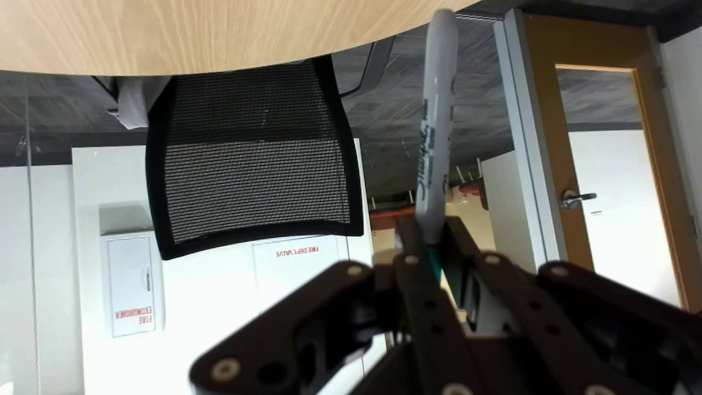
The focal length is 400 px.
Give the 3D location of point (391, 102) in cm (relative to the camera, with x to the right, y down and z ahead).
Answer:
(26.5, -68.7, 284.8)

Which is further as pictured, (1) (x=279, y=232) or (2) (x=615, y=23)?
(2) (x=615, y=23)

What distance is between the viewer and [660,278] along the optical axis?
3911mm

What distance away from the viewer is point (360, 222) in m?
0.955

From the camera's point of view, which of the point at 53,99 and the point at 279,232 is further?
the point at 53,99

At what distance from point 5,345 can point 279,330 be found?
3.241 meters

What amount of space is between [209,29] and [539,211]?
179.6 centimetres

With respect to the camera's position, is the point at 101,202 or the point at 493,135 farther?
the point at 493,135

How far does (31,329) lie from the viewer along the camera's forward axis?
2477mm

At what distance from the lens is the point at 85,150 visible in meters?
2.640

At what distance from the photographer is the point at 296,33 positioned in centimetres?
44.3

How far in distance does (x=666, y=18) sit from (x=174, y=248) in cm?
258.6

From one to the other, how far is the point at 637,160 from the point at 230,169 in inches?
178.39

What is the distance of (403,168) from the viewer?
488.8 centimetres

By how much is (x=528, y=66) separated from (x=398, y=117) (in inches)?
56.34

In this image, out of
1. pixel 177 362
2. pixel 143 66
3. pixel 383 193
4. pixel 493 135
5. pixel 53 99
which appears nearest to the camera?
pixel 143 66

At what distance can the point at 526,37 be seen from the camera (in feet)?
6.152

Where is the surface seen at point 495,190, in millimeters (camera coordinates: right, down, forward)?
(1719, -106, 4902)

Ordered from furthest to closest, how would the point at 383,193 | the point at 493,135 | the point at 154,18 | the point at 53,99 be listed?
the point at 383,193 → the point at 493,135 → the point at 53,99 → the point at 154,18

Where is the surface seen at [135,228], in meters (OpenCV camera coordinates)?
(-1.438, 0.191, 2.643)

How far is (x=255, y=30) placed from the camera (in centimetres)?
42.4

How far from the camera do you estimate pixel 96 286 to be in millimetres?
2534

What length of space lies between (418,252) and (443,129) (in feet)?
0.149
